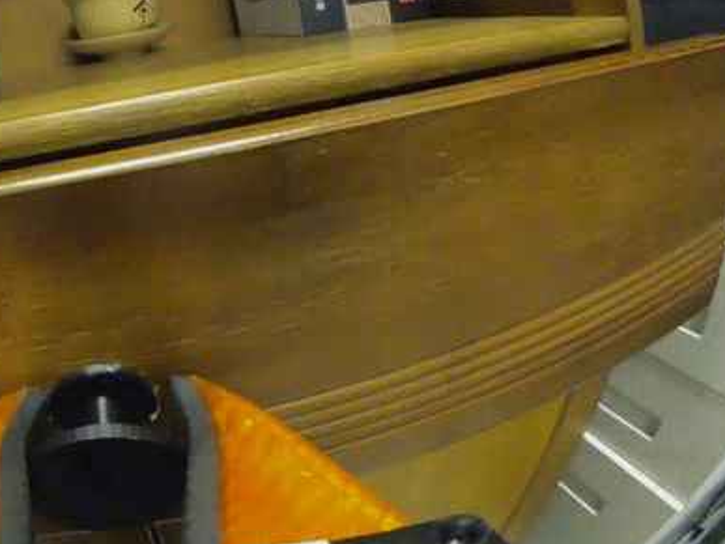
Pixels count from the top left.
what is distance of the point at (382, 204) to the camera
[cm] Roughly 17.4 centimetres.
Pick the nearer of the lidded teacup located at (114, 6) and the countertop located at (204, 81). The countertop.
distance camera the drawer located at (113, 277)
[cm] Roughly 14.9 centimetres.
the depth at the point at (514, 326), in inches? Roughly 8.6 inches.
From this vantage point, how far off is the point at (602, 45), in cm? Roughly 27.3 centimetres.
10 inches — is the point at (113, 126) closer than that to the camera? Yep.
